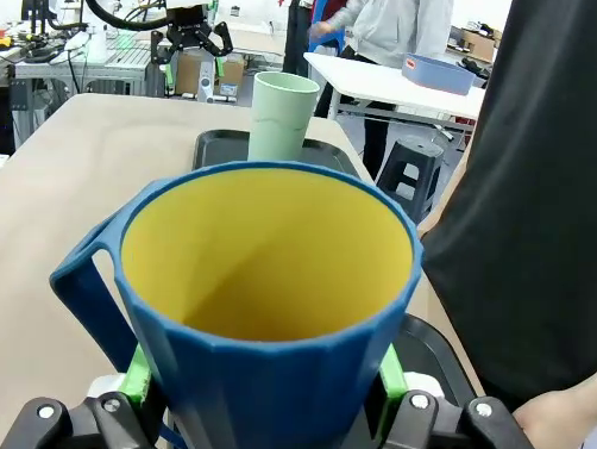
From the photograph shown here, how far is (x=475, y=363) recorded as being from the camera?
1.418ft

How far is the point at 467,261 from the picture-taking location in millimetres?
453

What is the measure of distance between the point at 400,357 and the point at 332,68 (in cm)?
129.6

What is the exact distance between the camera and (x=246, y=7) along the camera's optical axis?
13.190 feet

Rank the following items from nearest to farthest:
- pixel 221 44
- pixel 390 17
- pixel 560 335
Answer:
pixel 560 335, pixel 221 44, pixel 390 17

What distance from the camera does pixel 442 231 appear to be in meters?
0.560

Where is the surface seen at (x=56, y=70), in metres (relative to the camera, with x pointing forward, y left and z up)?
(1.512, 0.999, 0.637)

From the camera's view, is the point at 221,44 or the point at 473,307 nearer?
the point at 473,307

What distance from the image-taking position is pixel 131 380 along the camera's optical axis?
0.325 ft

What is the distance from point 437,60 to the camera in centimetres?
173.7

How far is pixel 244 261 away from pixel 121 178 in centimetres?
50.6

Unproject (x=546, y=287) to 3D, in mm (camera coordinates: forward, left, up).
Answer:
(378, -247, -63)

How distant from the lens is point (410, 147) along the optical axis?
2359mm

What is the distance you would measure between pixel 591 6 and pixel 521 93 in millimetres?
135

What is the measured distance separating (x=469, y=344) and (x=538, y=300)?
3.71 inches

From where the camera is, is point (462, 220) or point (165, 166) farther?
point (165, 166)

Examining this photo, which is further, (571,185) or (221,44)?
(221,44)

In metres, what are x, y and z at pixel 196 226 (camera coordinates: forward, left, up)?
(0.125, 0.030, -0.001)

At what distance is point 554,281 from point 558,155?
0.399ft

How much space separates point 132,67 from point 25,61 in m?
0.505

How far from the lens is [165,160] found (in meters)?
0.648

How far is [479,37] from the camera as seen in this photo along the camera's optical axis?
3.594m

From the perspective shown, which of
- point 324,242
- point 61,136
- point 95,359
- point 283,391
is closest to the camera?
point 283,391
